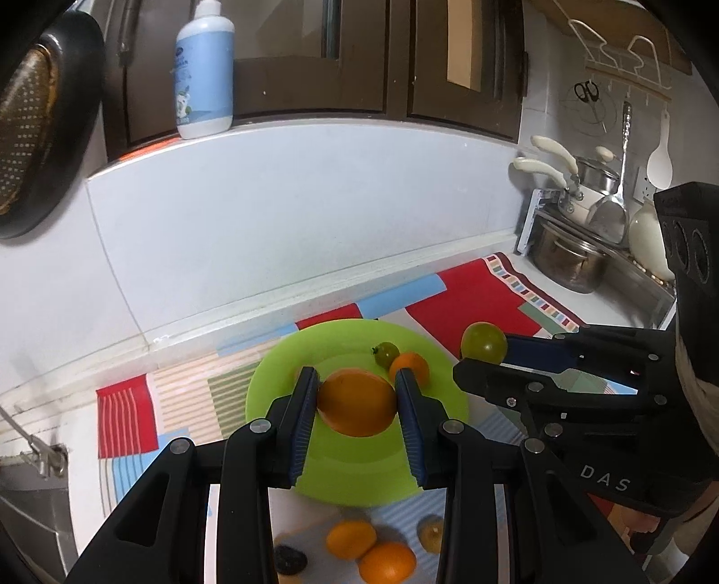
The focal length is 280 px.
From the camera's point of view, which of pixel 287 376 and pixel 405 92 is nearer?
pixel 287 376

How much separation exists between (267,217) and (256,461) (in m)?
0.253

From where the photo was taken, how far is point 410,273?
1.353 feet

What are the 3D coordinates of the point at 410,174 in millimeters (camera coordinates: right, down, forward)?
(70, -171, 328)

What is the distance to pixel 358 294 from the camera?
1.234ft

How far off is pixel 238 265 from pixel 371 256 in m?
0.179

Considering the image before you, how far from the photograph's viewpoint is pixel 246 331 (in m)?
0.310

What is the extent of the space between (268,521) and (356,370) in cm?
7.6

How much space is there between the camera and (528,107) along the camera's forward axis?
420 millimetres

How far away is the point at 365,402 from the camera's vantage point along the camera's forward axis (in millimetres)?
105

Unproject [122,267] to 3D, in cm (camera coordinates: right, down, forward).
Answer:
(-23.5, -3.8, 20.2)

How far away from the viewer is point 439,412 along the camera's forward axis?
8.8cm

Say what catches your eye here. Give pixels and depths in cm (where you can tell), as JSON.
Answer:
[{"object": "orange", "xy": [357, 402], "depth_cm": 10.5}, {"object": "dark wrinkled fruit", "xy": [290, 559]}, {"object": "green plate", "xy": [315, 476], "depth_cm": 19.3}]

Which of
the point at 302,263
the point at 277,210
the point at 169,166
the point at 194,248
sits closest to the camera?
the point at 169,166

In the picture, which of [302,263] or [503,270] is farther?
[503,270]

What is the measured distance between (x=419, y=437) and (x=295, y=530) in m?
0.181

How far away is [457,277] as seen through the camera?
44.2cm

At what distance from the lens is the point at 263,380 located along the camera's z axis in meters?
0.265
